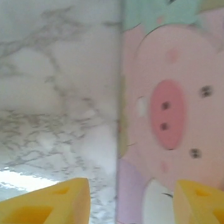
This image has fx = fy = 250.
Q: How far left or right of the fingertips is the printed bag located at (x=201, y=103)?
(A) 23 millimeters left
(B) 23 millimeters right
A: (B)
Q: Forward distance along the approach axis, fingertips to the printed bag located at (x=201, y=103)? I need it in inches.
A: 0.3 inches
